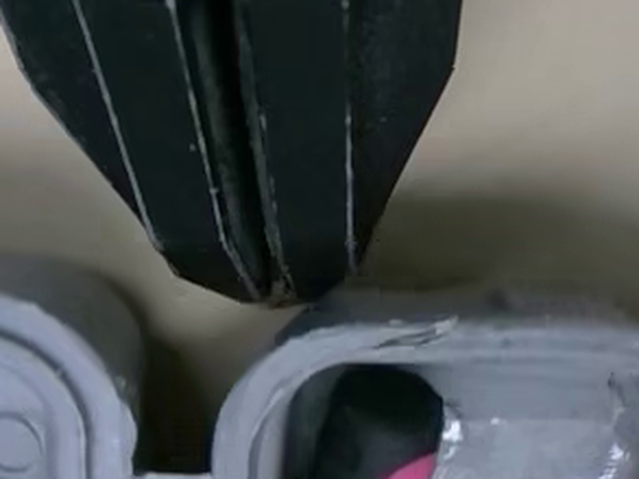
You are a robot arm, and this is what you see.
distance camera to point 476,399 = 9.6 centimetres
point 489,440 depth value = 9.8 centimetres
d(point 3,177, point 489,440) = 6.5 centimetres
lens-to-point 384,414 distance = 8.8 centimetres
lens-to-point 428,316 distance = 8.2 centimetres
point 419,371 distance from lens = 9.5 centimetres
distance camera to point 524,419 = 9.7 centimetres
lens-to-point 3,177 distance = 10.1 centimetres
